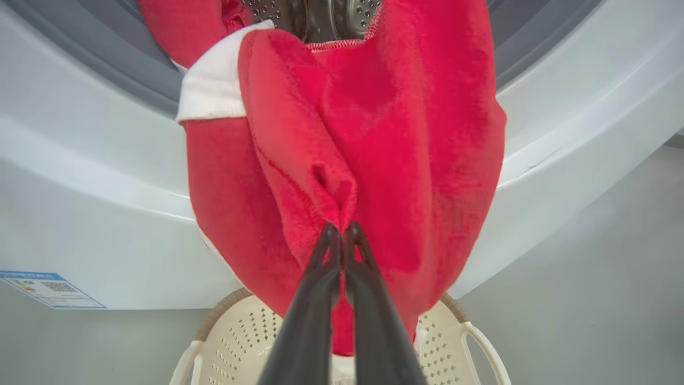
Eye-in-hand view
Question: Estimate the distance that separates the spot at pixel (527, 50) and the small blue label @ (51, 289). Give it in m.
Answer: 0.495 m

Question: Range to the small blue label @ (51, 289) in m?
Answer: 0.274 m

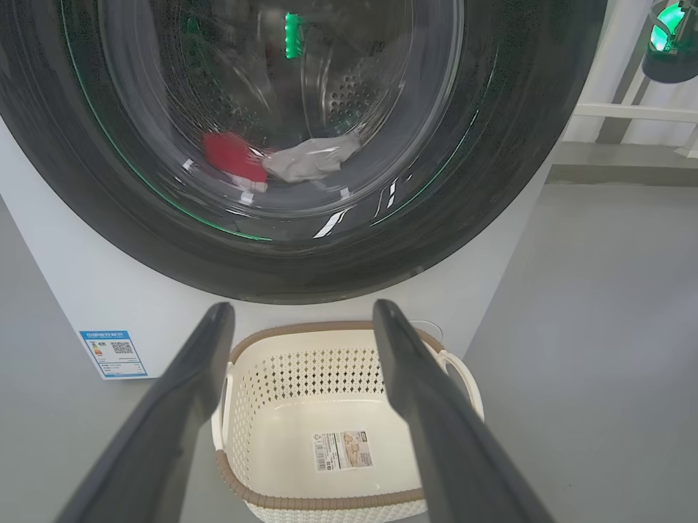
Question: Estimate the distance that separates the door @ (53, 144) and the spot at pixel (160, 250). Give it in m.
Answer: 0.133 m

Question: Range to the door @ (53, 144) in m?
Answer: 0.269 m

